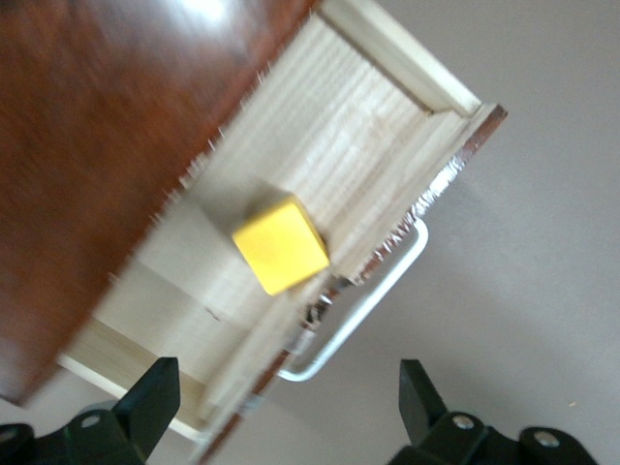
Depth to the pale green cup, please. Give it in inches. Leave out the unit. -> No pale green cup in this image.
What's the distance between the cube seen at <279, 245> and point <579, 148>? Give it in inches. Leave out the unit. -> 14.5
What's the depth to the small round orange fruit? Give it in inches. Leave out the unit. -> Not visible.
